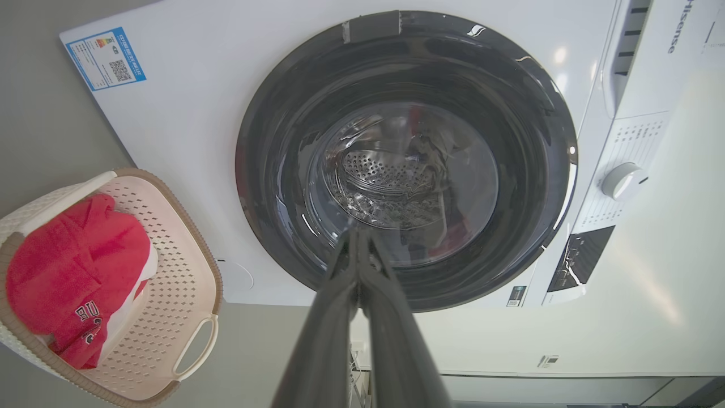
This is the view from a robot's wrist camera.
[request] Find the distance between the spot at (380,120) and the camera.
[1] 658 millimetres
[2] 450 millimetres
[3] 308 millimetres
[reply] 2
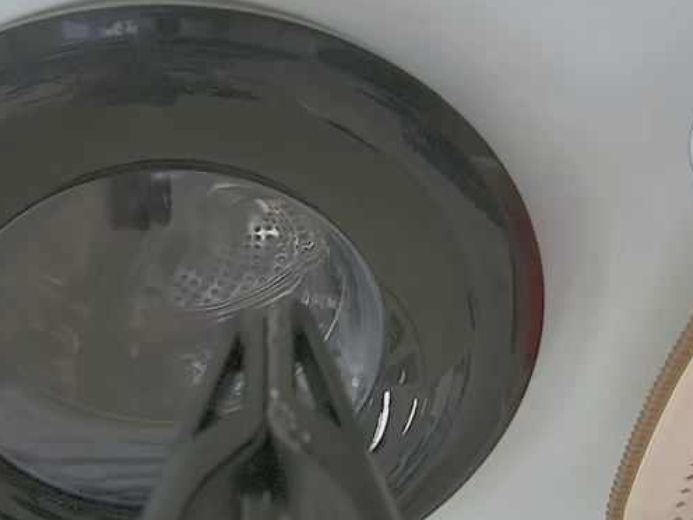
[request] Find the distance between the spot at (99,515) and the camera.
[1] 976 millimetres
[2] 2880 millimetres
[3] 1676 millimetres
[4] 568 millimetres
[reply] 4
